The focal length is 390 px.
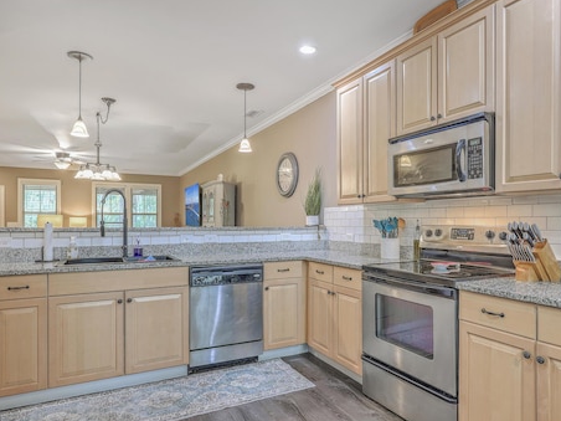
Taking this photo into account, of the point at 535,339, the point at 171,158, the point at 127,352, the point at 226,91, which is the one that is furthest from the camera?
the point at 171,158

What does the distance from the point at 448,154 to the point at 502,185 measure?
0.37 m

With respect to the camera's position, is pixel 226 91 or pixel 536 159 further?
pixel 226 91

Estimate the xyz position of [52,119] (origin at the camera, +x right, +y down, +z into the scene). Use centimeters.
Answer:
(-313, -124, 549)

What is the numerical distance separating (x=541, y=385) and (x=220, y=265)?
7.09ft

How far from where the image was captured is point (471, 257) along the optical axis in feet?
8.29

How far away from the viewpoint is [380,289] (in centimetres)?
250

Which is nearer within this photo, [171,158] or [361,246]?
[361,246]

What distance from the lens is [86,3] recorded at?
104 inches

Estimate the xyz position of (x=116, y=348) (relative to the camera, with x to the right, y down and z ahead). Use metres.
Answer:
(-1.15, 0.97, 2.73)

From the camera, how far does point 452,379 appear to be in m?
1.99

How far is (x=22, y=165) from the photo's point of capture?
9.12 m

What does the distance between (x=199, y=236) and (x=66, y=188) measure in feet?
24.4

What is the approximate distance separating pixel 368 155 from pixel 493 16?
124 centimetres

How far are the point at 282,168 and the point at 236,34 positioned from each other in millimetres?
2114

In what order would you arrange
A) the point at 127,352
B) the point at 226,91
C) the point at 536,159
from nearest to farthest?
the point at 536,159, the point at 127,352, the point at 226,91

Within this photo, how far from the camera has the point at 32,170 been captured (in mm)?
9307

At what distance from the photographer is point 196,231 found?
11.6 feet

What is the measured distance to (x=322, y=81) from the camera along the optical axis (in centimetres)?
401

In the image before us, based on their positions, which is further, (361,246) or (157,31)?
(361,246)

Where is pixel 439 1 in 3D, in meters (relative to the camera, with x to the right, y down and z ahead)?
(1.06, -1.38, 2.62)

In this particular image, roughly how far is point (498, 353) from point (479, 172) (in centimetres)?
96

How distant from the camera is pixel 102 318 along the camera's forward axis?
2.69 m
